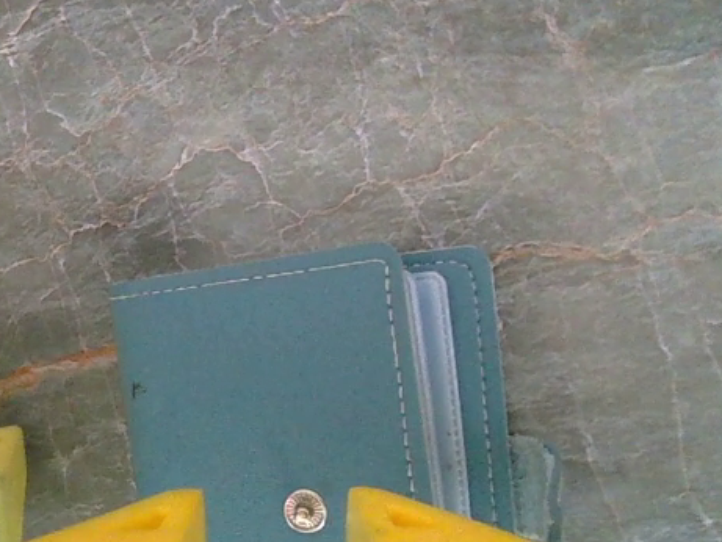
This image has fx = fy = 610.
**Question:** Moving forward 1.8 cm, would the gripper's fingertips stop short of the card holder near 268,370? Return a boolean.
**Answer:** True

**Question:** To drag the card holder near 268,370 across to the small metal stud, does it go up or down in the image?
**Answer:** Down

